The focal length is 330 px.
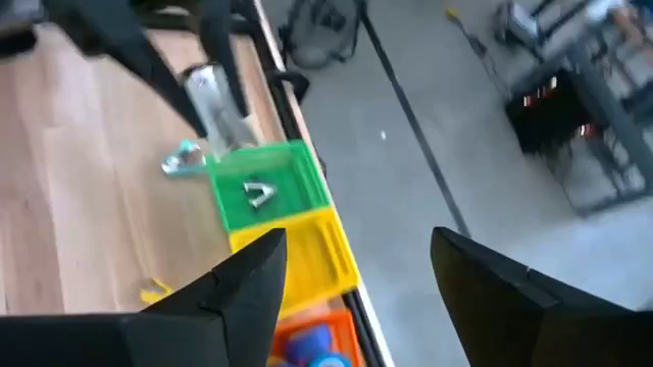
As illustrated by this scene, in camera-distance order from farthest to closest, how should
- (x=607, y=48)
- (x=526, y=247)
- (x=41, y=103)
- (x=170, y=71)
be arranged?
(x=607, y=48) > (x=526, y=247) > (x=41, y=103) > (x=170, y=71)

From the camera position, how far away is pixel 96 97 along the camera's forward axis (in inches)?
17.83

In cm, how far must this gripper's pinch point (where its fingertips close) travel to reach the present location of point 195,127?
11.4

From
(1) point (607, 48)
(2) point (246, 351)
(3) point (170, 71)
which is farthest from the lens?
(1) point (607, 48)

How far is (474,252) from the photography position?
0.085 m

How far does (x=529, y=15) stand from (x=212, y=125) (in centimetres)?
379.0

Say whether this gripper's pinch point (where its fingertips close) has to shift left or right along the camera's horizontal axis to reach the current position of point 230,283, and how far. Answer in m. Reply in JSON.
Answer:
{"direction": "left", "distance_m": 0.032}

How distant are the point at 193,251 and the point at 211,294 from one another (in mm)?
403

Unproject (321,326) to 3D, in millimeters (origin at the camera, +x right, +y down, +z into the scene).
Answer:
(-14, 176, 406)

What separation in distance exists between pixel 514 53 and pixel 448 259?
3.587 m

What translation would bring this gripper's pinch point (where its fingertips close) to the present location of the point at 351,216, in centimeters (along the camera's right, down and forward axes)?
(7.7, 13.7, 147.6)

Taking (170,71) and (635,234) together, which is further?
(635,234)

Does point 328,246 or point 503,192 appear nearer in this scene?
point 328,246

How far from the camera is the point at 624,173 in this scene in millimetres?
2569

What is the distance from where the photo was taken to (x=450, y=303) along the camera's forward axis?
0.093 meters

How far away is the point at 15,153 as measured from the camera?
386 millimetres

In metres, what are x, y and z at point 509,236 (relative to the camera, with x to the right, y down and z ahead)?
(1.090, 0.322, 2.035)

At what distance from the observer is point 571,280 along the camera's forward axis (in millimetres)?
2125

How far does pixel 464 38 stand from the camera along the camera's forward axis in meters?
2.792

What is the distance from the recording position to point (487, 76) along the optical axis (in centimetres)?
269.1

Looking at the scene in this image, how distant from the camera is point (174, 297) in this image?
63 millimetres

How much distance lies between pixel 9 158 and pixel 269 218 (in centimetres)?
31.4

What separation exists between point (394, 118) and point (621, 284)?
2068 millimetres

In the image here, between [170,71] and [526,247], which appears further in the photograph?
[526,247]

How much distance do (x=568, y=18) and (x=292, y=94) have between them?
3380 mm

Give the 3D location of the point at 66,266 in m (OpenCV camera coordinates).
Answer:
(-0.297, 0.092, 0.365)

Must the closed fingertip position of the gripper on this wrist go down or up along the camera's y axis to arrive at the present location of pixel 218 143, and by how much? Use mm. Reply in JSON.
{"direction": "up", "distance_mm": 41}
